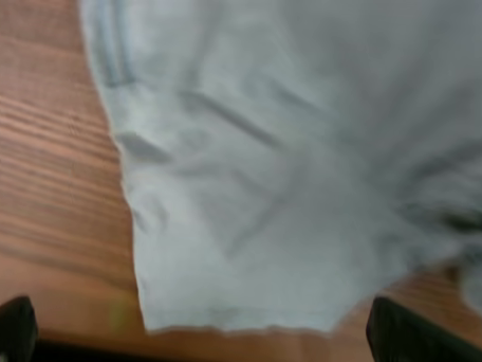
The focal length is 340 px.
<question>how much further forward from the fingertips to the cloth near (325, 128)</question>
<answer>about 4 inches</answer>
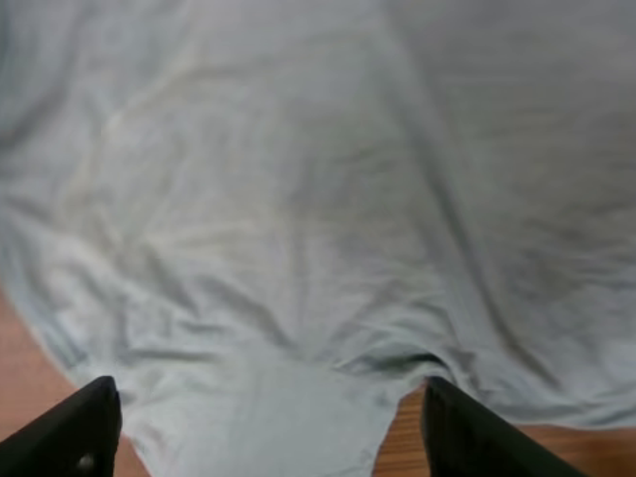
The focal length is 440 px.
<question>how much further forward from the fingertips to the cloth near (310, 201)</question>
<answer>about 6 inches</answer>
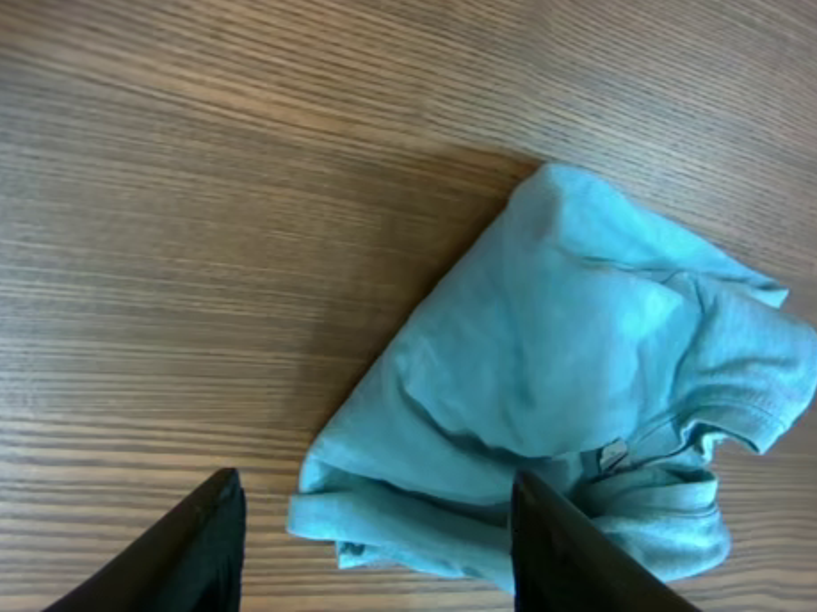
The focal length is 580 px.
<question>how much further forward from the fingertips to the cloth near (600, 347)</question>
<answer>about 5 inches</answer>
